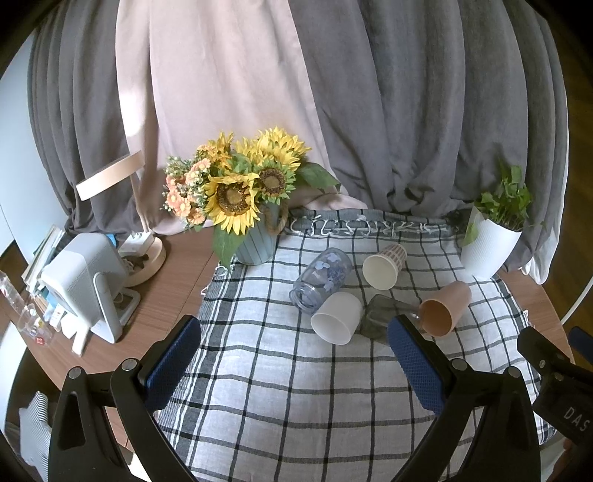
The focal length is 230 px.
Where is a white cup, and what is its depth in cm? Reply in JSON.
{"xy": [336, 320], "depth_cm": 30.6}
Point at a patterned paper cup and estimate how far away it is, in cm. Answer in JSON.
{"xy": [381, 268], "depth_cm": 39.9}
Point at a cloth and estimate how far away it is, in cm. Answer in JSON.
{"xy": [268, 400], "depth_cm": 27.0}
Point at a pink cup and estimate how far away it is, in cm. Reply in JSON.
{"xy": [437, 312], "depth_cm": 32.4}
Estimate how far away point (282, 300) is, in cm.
41.5
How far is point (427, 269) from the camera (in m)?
0.448
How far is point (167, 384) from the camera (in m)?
0.067
